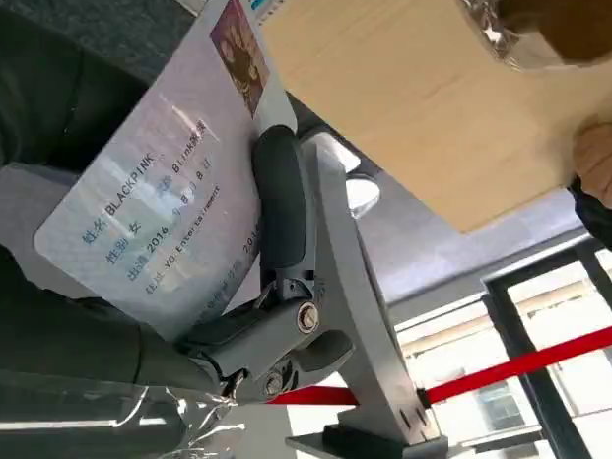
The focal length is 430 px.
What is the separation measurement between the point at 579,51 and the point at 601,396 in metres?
3.51

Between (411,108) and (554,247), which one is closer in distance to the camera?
(411,108)

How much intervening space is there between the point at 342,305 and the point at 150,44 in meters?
0.87

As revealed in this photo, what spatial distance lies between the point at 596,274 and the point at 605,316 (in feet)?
0.96

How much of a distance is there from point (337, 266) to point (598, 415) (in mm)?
2631

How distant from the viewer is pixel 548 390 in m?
3.02

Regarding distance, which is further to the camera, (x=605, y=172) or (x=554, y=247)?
(x=554, y=247)

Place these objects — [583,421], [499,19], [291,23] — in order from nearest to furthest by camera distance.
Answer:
[499,19]
[291,23]
[583,421]

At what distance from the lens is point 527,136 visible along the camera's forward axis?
41.7cm

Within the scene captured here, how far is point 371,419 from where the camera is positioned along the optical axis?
3.610 ft

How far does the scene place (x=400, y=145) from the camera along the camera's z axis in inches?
14.90

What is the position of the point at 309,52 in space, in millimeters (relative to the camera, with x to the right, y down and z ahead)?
(2, -109, 265)

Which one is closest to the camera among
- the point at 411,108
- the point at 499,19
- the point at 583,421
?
the point at 499,19

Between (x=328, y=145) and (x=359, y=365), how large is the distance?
757 mm

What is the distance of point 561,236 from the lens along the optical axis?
3.05 m

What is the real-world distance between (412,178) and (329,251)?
2.958 feet

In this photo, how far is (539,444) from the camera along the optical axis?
298.5 cm

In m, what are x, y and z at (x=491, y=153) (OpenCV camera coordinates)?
(0.180, -0.075, 0.429)

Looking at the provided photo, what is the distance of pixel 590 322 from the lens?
3058 millimetres

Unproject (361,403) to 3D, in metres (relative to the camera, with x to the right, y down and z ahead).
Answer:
(0.143, 0.459, 1.129)

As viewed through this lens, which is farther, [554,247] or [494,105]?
[554,247]

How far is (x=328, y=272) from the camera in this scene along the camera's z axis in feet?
4.28

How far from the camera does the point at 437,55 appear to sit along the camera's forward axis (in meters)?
0.29
